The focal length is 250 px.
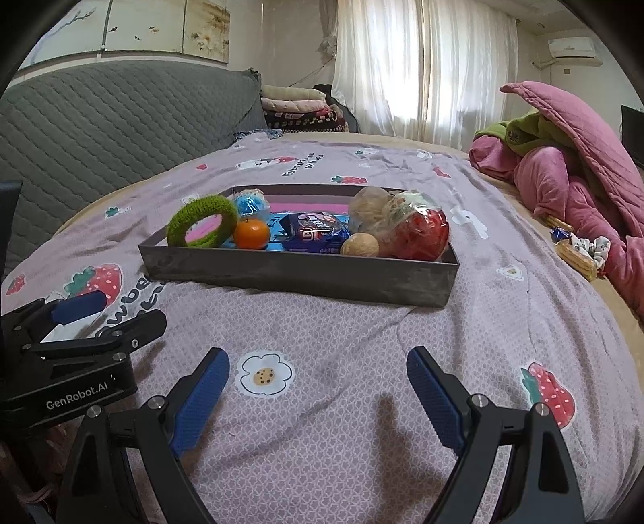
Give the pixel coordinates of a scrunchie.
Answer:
[599, 247]

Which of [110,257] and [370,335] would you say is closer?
[370,335]

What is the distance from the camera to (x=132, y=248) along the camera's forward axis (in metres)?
0.288

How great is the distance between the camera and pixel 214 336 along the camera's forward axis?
163 mm

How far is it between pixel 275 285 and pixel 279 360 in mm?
69

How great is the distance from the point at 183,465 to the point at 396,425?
4.58 inches

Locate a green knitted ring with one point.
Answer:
[202,220]

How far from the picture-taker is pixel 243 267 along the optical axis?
0.195 metres

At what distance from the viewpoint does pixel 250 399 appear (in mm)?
127

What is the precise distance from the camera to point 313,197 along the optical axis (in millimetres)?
374

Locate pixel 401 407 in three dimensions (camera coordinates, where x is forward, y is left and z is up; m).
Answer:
(0.121, -0.046, -0.070)

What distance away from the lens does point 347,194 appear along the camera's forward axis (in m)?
0.366

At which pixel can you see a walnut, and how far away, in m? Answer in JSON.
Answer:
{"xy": [360, 244], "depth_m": 0.195}

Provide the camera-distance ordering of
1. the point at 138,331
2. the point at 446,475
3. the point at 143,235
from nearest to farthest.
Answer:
the point at 446,475 < the point at 138,331 < the point at 143,235

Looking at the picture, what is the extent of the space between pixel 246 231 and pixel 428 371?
201 millimetres

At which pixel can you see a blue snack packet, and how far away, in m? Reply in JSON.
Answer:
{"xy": [315, 231], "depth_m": 0.219}

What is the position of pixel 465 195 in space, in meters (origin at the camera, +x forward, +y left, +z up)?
(0.434, -0.309, 0.183)

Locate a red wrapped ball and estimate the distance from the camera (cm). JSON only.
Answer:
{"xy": [419, 233], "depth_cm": 17.1}

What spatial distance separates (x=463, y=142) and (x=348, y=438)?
313.2 cm

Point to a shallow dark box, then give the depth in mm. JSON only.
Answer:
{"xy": [298, 275], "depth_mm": 188}

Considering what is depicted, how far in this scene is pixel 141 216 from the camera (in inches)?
14.17

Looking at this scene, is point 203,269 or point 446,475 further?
point 203,269

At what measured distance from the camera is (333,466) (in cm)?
9.6
